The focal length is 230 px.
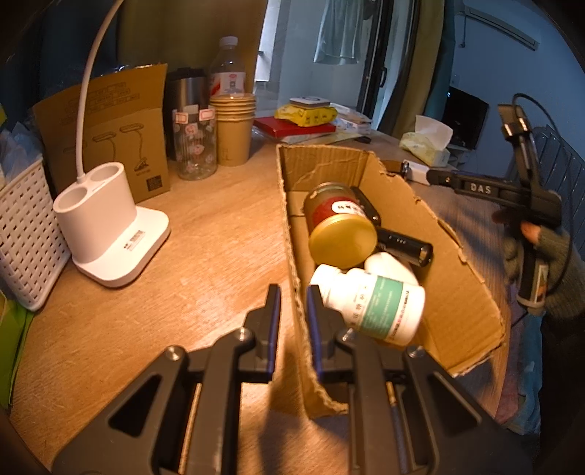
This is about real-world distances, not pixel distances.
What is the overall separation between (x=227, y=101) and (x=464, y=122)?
6.300 feet

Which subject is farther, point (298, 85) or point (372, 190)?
point (298, 85)

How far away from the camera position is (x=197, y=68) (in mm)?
299

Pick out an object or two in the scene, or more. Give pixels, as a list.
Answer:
- cardboard box wall (293, 234)

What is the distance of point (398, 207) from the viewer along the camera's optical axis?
0.681 ft

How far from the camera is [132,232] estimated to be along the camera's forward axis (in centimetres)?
18.6

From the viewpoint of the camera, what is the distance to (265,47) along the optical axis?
1703 mm

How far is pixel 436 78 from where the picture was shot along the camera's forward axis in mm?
760

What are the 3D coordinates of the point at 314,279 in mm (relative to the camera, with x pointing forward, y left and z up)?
(146, -15, -29)

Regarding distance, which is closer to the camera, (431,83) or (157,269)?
(157,269)

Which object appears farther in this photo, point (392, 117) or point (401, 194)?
point (392, 117)

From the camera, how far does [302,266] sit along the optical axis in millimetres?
198

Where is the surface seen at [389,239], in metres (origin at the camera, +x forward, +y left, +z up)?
(0.182, -0.085, -0.004)

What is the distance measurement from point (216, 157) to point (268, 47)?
2247 millimetres

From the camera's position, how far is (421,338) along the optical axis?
0.15 m

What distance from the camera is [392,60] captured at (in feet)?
3.74

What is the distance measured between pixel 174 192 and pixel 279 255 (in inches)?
7.10

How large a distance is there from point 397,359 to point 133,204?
0.26 meters
